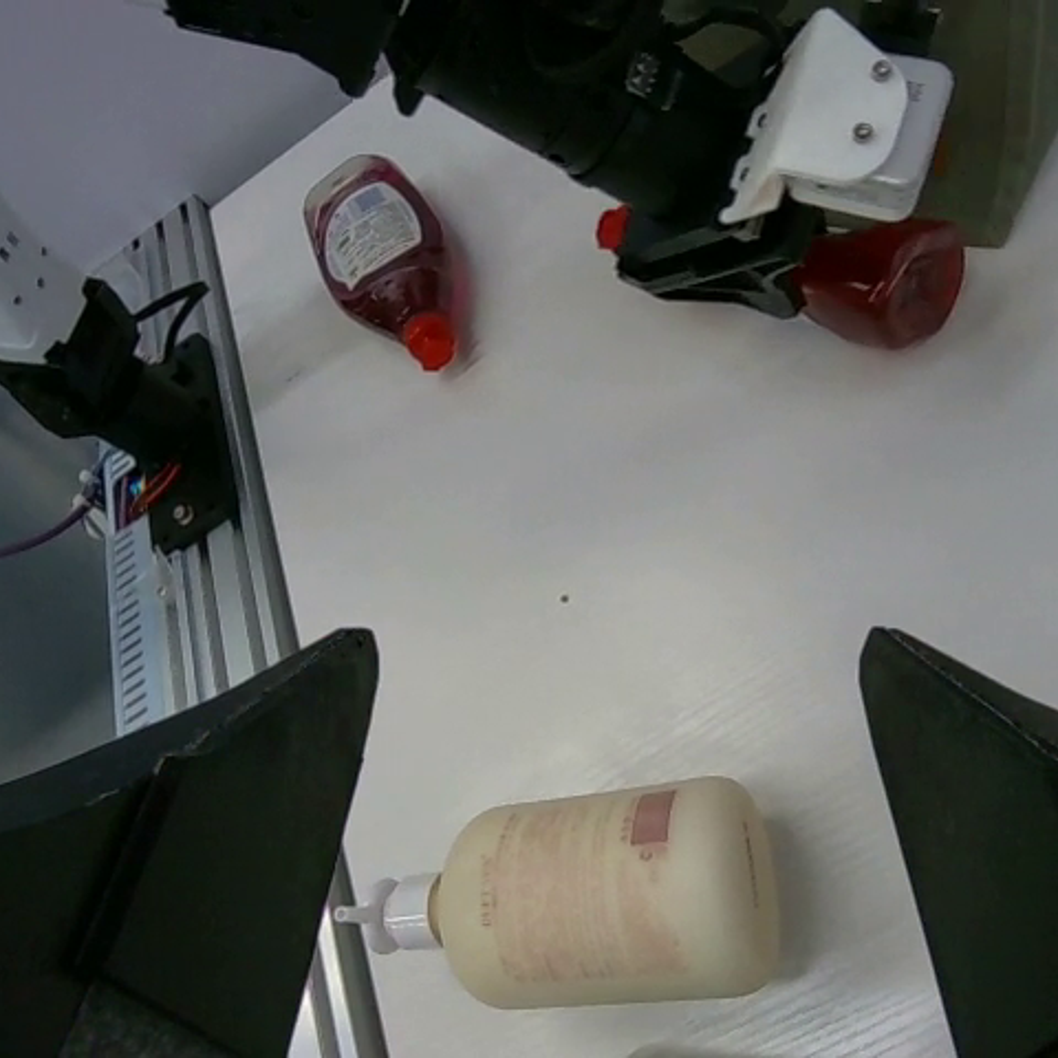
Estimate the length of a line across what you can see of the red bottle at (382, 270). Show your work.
True span ~ 8.6 cm
Endpoints: (332, 296), (445, 240)
Span in pixels = sqrt((445 - 332)**2 + (296 - 240)**2) = 126 px
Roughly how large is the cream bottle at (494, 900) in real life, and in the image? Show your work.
True span ~ 17.4 cm
Endpoints: (337, 910), (775, 884)
Span in pixels = sqrt((775 - 337)**2 + (910 - 884)**2) = 439 px
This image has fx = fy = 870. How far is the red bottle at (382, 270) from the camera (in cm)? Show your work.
Distance = focal length * true span / span in pixels = 870 * 8.6 / 126 = 59.4 cm
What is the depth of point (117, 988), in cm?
7.5
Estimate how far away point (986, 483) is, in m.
0.384
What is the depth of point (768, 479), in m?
0.430
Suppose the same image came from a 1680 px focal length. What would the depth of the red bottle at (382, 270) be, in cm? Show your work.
Distance = focal length * true span / span in pixels = 1680 * 8.6 / 126 = 114.7 cm
